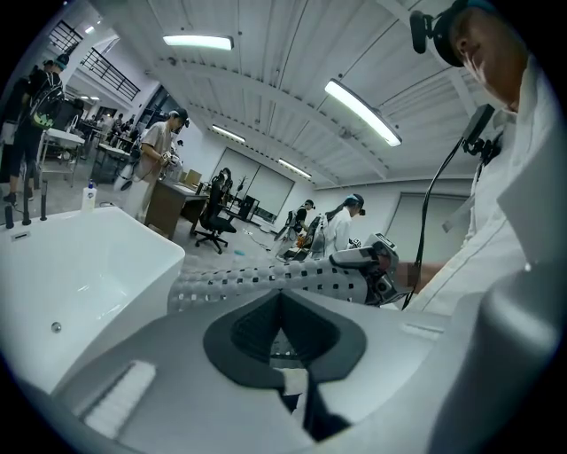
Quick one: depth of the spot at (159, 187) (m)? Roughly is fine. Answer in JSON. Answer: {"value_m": 1.3}
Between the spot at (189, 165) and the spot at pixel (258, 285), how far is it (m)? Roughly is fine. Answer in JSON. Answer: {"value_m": 6.3}
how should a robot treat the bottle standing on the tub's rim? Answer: grip it gently around the body and keep it upright so it doesn't tip off the rim.
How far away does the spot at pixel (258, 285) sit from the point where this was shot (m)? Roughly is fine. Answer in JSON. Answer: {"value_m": 0.2}
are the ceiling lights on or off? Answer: the ceiling lights are on.
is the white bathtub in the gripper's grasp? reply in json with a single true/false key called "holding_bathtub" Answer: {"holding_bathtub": false}
